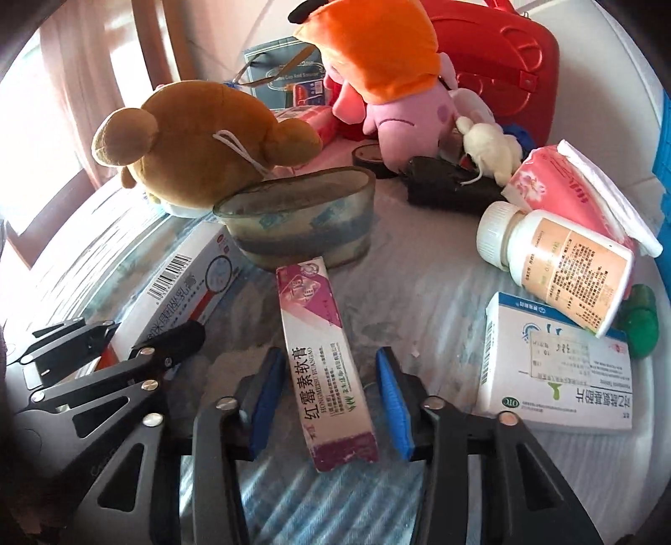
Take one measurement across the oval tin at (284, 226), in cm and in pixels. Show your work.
Physical span ≈ 8.8 cm
Endpoints: (231, 237), (373, 209)
Apparent span = √((373 − 231)² + (237 − 209)²) = 145 px
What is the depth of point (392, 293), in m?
0.15
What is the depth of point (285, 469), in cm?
9.5
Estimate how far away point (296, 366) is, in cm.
10.3
